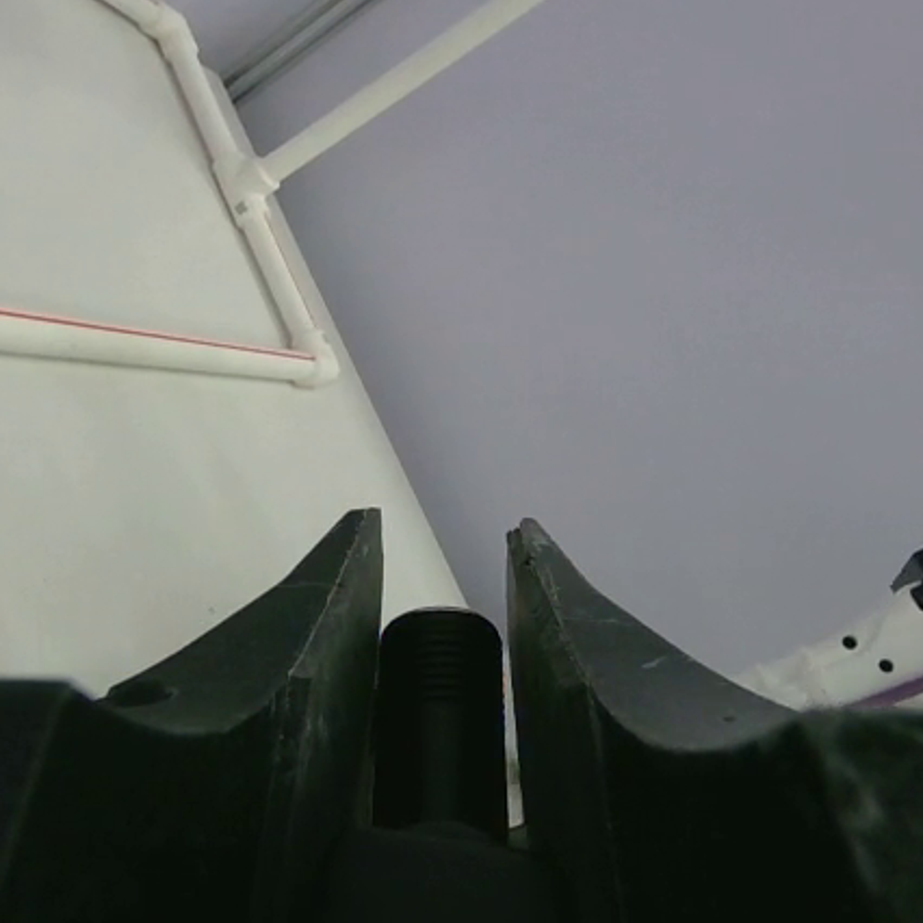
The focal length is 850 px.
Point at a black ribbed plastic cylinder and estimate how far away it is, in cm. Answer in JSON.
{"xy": [440, 722], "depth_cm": 12.8}
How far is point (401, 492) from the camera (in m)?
0.830
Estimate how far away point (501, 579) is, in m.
0.873
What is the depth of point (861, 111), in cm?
75.7
